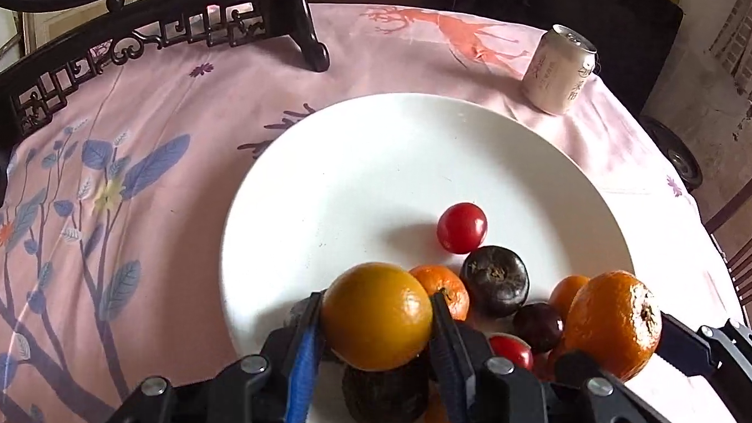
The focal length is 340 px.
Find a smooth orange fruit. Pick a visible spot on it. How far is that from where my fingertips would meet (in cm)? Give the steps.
Where the fingertips would meet: pixel (374, 302), depth: about 13.1 cm
Smooth orange fruit: pixel (376, 313), depth: about 9.7 cm
Forward = object depth - fingertip depth = 9.7 - 13.1 = -3.4 cm
Right of the fingertips: about 0.1 cm
Down from the fingertips: about -0.6 cm
Total distance = sqrt(forward^2 + right^2 + down^2) = sqrt((-3.4)^2 + 0.1^2 + (-0.6)^2) = 3.5 cm
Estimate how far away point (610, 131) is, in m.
0.331
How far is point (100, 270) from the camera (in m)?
0.165
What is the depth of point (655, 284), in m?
0.214
